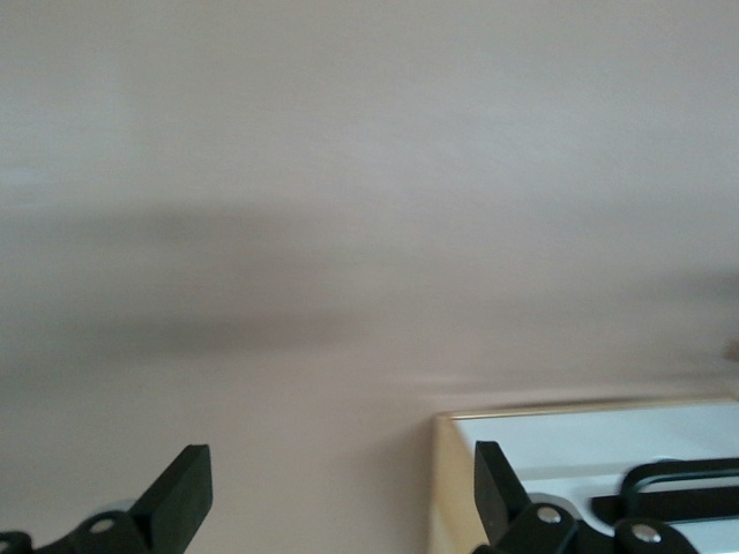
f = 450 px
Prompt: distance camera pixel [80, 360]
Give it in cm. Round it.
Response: 38 centimetres

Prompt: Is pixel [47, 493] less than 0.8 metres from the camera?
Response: Yes

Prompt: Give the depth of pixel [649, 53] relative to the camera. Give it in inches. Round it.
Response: 15 inches

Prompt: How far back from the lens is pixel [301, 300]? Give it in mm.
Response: 398 millimetres

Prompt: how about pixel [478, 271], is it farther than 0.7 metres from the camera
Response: No

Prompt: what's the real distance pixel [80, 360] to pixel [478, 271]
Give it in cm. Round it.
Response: 36 centimetres

